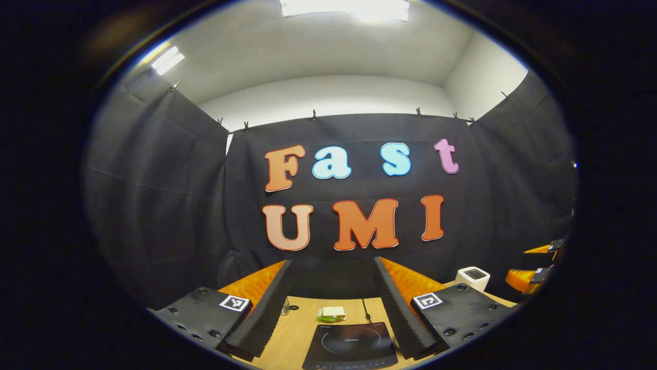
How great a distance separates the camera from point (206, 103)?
1820mm

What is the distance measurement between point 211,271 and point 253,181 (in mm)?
679

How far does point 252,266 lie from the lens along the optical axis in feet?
2.755

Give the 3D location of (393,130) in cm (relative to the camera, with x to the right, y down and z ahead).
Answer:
(40.8, -39.5, 90.6)

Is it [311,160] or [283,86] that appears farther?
[283,86]

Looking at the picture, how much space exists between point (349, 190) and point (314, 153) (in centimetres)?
31.6

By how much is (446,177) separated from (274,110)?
6.504ft

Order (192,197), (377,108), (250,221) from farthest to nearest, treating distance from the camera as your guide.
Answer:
(377,108), (250,221), (192,197)

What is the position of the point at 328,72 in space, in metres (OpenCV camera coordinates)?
(0.010, -1.914, 1.885)

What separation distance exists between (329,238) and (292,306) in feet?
1.629

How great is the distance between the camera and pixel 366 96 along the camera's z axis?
1793mm

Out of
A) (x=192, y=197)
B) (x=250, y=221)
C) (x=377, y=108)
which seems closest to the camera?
(x=192, y=197)

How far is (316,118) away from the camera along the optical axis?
100.4 cm

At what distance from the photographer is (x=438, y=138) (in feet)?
2.796

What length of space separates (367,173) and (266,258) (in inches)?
31.80

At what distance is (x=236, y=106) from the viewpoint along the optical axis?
1809mm

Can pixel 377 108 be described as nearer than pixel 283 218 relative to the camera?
No

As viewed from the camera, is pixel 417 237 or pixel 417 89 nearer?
pixel 417 237

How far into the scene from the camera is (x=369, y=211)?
0.808 meters

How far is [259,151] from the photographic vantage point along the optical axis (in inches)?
38.89

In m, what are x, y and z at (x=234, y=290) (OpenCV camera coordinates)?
(-0.062, 0.079, 0.075)

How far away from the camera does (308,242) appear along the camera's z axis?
820 mm

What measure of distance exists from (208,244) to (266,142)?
0.811 metres
